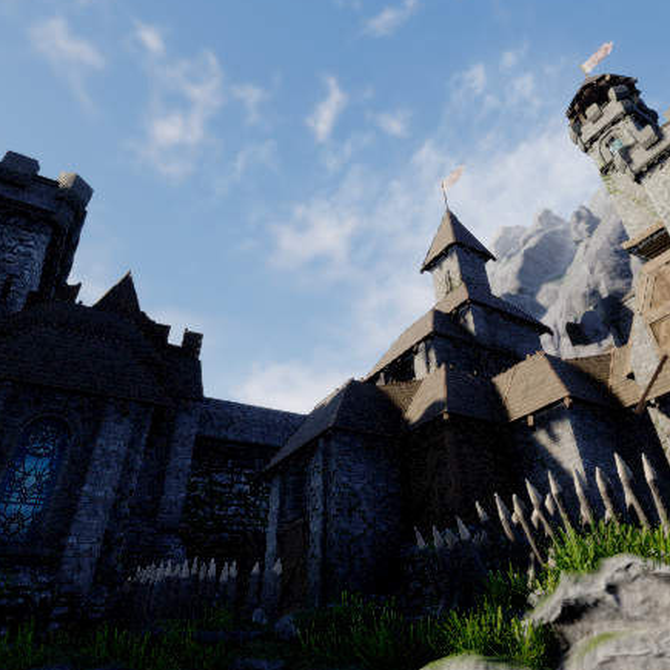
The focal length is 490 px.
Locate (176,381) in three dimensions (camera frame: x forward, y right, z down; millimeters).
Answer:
(27098, -7994, 2173)

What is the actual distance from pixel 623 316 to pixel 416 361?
636 inches

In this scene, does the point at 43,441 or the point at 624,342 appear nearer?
the point at 43,441

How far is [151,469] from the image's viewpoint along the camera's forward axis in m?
24.6

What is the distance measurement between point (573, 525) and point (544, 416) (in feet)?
27.5

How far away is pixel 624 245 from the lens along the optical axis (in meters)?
40.1

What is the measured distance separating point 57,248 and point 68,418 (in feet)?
47.5

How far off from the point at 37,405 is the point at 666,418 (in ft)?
65.3

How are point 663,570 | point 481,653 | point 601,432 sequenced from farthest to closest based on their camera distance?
point 601,432 → point 481,653 → point 663,570

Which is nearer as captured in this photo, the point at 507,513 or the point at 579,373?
the point at 507,513

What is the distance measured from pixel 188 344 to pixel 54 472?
13.5 metres

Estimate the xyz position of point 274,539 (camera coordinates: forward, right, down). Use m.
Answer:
(21.33, -2.21, 8.01)

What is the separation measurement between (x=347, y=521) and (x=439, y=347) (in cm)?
1039

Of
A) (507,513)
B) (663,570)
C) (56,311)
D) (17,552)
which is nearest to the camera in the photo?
(663,570)

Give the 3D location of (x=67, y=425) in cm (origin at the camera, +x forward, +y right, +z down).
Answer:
(1823, -885, 288)

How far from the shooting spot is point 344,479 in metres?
18.7

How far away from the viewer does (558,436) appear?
681 inches

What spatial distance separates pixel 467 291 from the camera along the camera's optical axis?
95.3 feet

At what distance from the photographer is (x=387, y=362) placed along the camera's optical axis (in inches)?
1106

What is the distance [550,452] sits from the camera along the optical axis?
17.4m

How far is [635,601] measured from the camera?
265 inches

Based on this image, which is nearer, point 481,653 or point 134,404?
point 481,653

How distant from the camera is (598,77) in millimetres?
46646
